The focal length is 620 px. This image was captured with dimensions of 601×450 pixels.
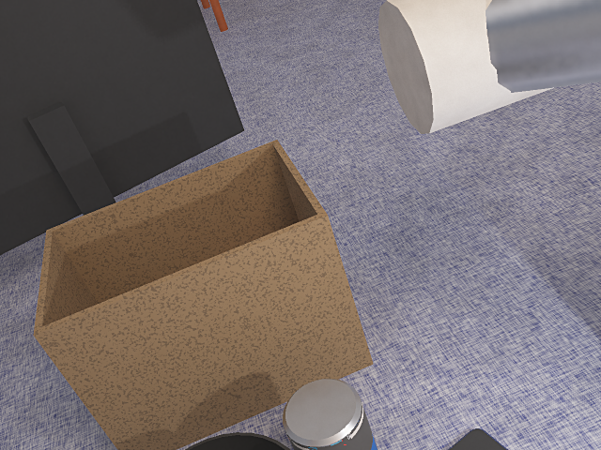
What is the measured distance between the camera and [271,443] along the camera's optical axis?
1.855ft

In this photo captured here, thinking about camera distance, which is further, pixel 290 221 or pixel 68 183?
pixel 68 183

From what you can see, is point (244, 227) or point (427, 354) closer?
point (427, 354)

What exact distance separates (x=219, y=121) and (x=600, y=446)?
0.767 meters

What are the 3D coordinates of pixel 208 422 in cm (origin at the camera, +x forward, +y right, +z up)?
(69.8, -10.4, -22.3)

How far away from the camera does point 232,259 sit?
1.967 feet

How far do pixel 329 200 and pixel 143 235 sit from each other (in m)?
0.364

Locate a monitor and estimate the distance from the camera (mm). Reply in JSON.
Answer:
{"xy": [100, 104], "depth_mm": 974}

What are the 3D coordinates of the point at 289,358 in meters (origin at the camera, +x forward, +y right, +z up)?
(0.685, -0.012, -0.148)

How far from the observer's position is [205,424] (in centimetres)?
69.8

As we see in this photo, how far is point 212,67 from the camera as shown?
3.412 ft

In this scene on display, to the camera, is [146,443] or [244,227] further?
[244,227]

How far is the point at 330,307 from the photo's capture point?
0.665 m

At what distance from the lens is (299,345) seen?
26.76 inches

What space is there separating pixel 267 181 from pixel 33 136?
15.92 inches

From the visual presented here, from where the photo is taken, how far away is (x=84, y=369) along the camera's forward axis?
61.5cm

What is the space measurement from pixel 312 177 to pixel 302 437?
63.6 centimetres

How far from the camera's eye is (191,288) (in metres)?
0.603
